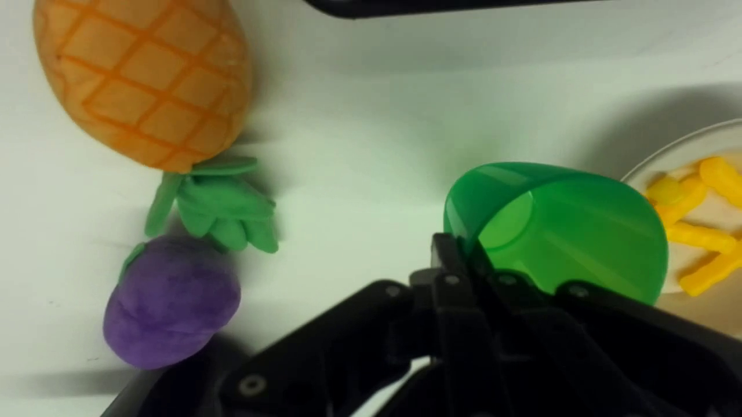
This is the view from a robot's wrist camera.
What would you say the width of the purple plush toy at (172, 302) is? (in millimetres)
81 mm
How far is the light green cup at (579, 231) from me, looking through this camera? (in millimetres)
194 mm
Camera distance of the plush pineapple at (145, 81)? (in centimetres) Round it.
17 cm
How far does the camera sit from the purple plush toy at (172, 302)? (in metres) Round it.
0.23 m
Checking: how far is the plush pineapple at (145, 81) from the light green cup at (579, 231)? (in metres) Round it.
0.20 m
